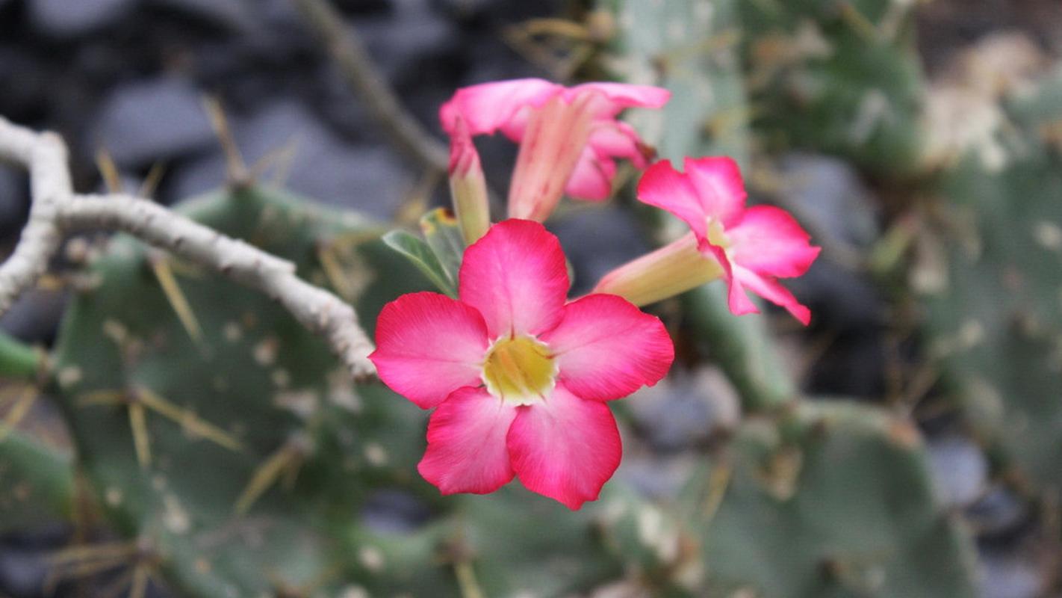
Prompt: What distance is there between the pink desert rose flower near (518, 368) and the surface at (452, 462) in millimeters?
Response: 28

Prompt: Estimate the camera's range to the pink desert rose flower near (518, 368). [millimeters]
Response: 302

Prompt: Report the point-to-point distance between the green leaf near (444, 239) and the flower cluster near (523, 309). [millimeters]
Response: 47

Prompt: What depth would a depth sensor at the camera report for the surface at (139, 482) in millimeters?
Response: 473

Prompt: The green leaf near (444, 239) is how far from the camera in millimeters?
Response: 332

Prompt: Which has the lower depth value, the flower cluster or the surface at (107, 508)?
Response: flower cluster

Prompt: I'd like the distance from the camera to the flower petal near (609, 347). [millimeters]
Response: 292

Prompt: Which one is less deep in the scene, the surface at (746, 218) or the surface at (452, 462)?
Response: surface at (452, 462)

